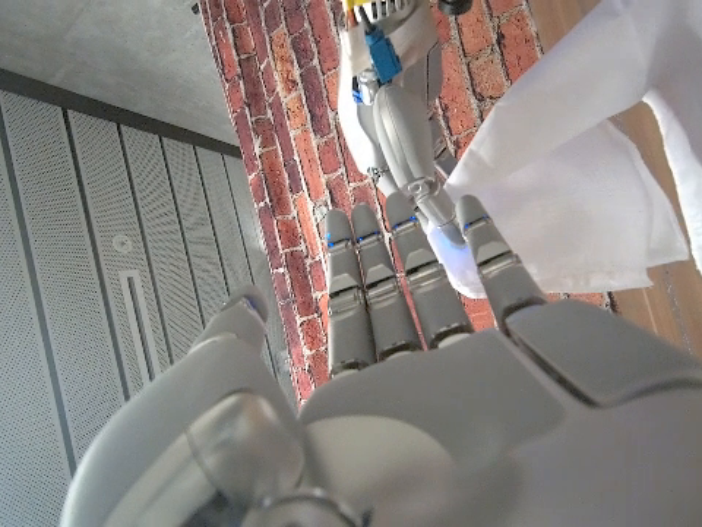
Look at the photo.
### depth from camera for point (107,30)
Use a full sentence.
Point (107,30) has a depth from the camera of 1148 mm.

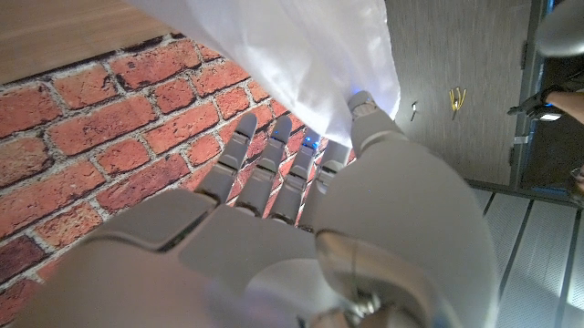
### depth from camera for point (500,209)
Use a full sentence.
Point (500,209) has a depth from the camera of 1572 mm.

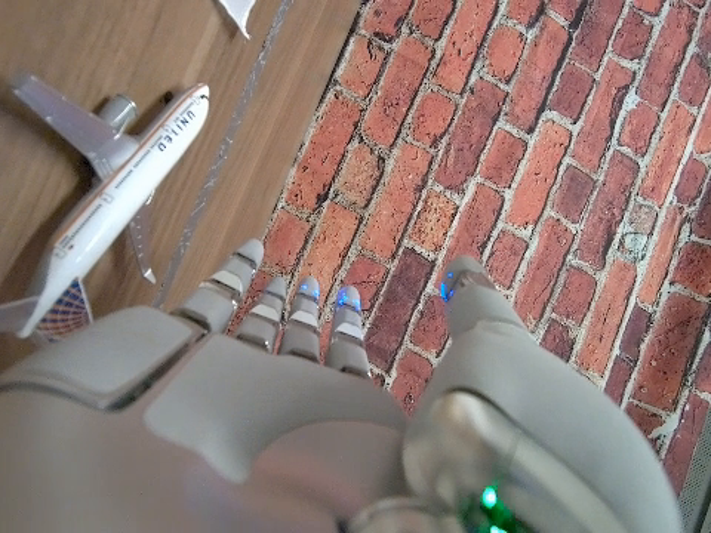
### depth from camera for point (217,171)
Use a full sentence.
Point (217,171) has a depth from the camera of 262 mm.

